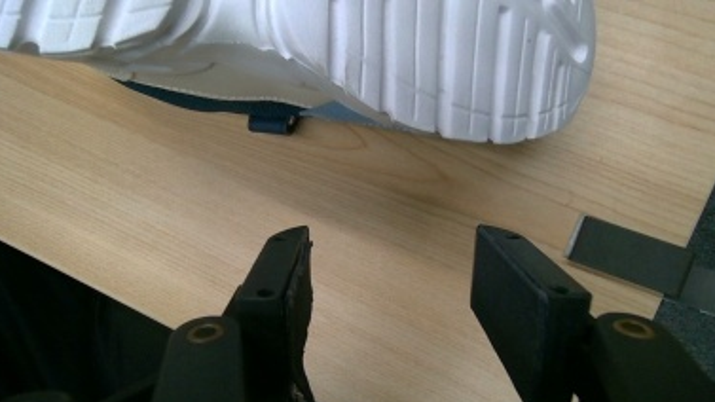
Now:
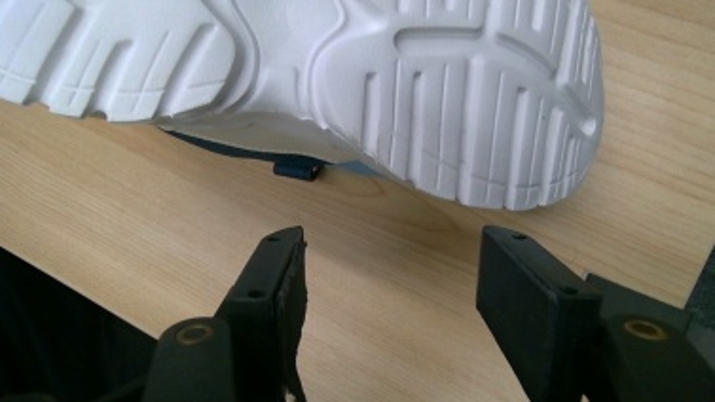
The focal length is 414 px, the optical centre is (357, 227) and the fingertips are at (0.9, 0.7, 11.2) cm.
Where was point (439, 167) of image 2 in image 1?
[415, 96]
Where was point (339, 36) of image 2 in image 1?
out of view
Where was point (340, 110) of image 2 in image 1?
[302, 34]
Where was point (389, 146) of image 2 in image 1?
[359, 74]
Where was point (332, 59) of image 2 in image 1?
out of view
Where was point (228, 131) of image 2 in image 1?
[189, 75]
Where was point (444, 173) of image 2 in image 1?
[422, 102]
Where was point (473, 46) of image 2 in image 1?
out of view
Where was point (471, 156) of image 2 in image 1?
[450, 84]
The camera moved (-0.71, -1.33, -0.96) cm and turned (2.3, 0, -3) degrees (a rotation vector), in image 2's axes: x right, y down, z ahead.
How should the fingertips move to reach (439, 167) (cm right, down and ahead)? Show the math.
Match in image 1: (415, 96)
Lens distortion: small
Without the rotation = (415, 96) rotated by (-2.3, 0, 3) degrees = (421, 117)
Disparity in y = 117 - 167 = -50 px
Pixels from centre = 117 - 227 = -110 px
Depth = (focal length * move down - pixels from centre * move ahead) / disparity = (414 * (-1.33) - (-110) * (-0.96)) / (-50) = (-550.62 - 105.6) / (-50) = -656.22 / (-50) = 13.1 cm
Right of the camera = (x - centre x) * depth / focal length = (439 - 357) * 13.1 / 414 = 2.6 cm
Down from the camera = (y - centre y) * depth / focal length = (167 - 227) * 13.1 / 414 = -1.9 cm
Offset = (right, down, depth) - fingertips = (2.6, -1.9, 13.1) - (0.9, 0.7, 11.2) = (1.7, -2.6, 1.9) cm
Between the fingers? no
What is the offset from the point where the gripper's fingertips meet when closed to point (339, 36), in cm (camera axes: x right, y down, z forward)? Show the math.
Match in image 1: out of view, so can't triangulate
Estimated depth: about 12.6 cm
Right of the camera = (x - centre x) * depth / focal length = (339 - 357) * 12.6 / 414 = -0.5 cm
Down from the camera = (y - centre y) * depth / focal length = (36 - 227) * 12.6 / 414 = -5.8 cm
Offset = (right, down, depth) - fingertips = (-0.5, -5.8, 12.6) - (0.9, 0.7, 11.2) = (-1.4, -6.5, 1.4) cm
Between the fingers? no
